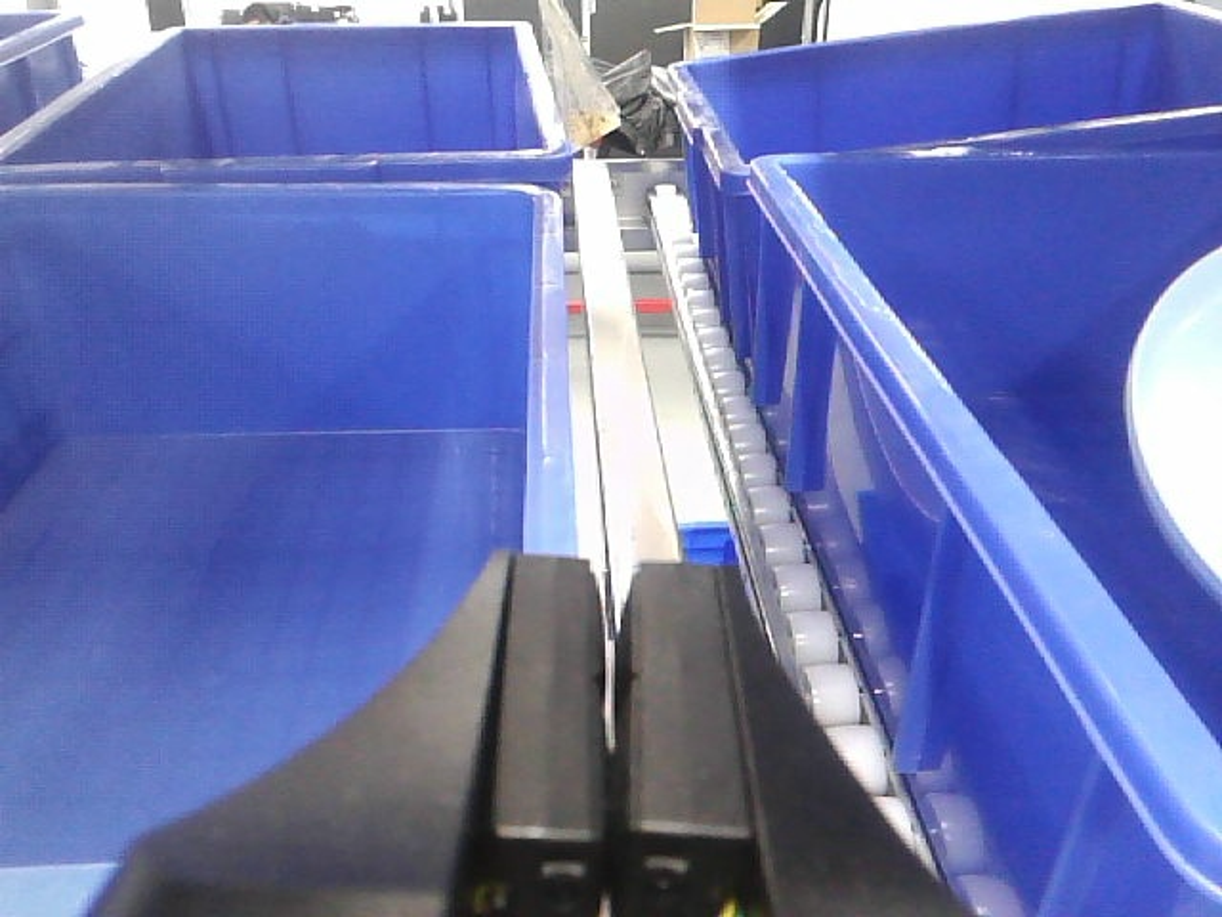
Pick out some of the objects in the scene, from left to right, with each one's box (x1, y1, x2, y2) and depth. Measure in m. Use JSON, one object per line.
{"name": "blue plastic bin", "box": [0, 185, 575, 917], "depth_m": 0.587}
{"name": "blue plastic bin", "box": [0, 23, 573, 185], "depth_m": 0.987}
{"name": "clear plastic bag", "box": [538, 0, 621, 147], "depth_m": 0.752}
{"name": "blue plastic bin", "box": [676, 4, 1222, 357], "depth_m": 0.894}
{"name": "blue plastic bin", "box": [752, 153, 1222, 917], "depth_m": 0.266}
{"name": "white round plate", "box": [1127, 248, 1222, 596], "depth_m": 0.336}

